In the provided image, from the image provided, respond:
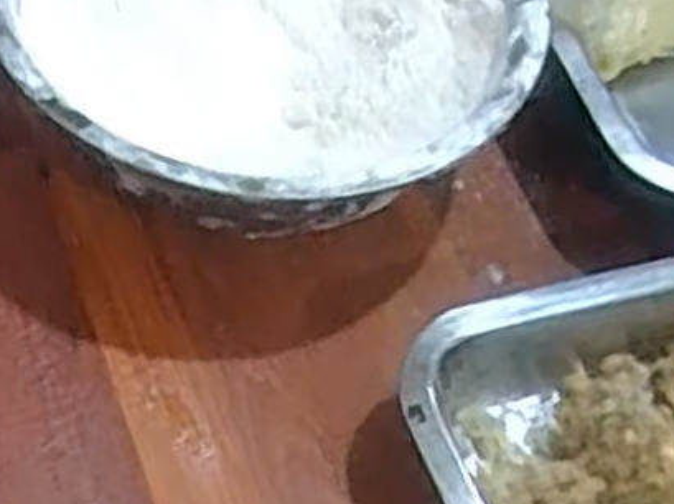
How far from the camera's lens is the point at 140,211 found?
0.52 m

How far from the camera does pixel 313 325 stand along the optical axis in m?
0.50

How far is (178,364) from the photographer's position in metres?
0.48

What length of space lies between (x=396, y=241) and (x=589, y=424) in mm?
115

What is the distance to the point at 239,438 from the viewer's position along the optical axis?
1.514 feet

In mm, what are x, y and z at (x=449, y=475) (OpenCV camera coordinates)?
(37, 75, 416)

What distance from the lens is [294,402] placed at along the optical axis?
1.551 feet

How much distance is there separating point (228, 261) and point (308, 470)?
4.10 inches

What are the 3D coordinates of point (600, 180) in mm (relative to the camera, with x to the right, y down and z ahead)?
(117, -32, 570)

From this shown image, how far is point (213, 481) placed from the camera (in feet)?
1.48

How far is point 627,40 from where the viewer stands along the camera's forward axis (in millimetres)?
564

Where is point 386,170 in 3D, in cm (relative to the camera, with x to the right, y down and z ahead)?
(1.7, -2.9, 43.8)

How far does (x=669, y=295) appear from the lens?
1.583ft

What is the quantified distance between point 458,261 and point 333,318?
0.06 metres

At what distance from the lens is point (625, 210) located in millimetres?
567
